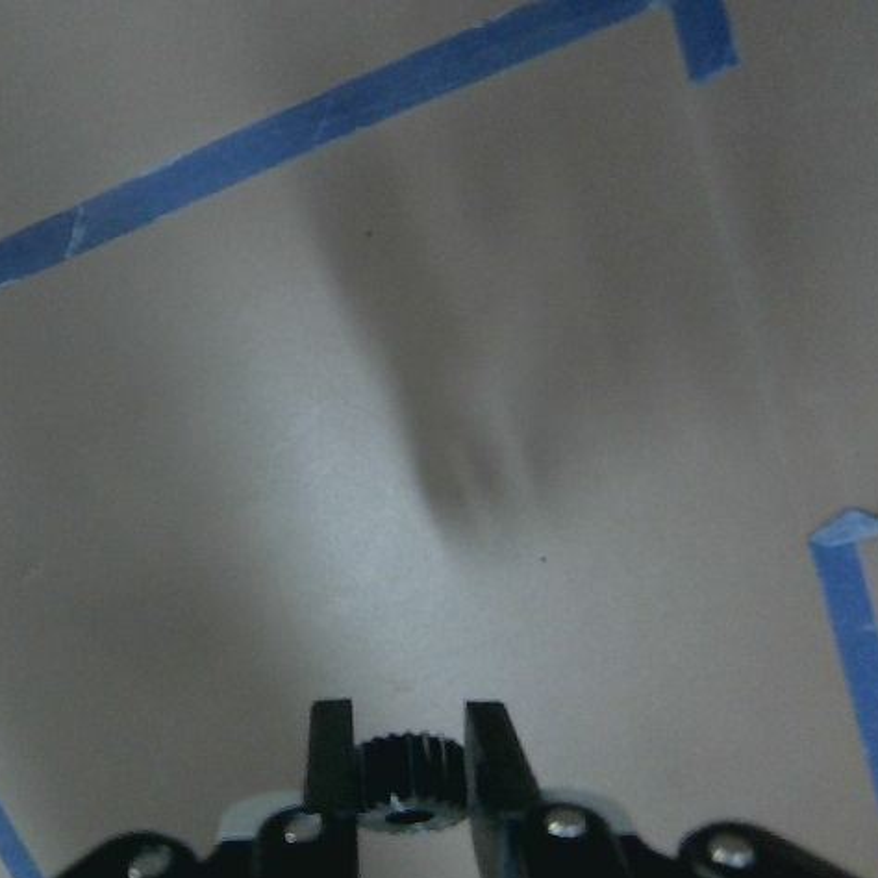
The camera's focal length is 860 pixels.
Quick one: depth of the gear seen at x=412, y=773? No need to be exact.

~6 in

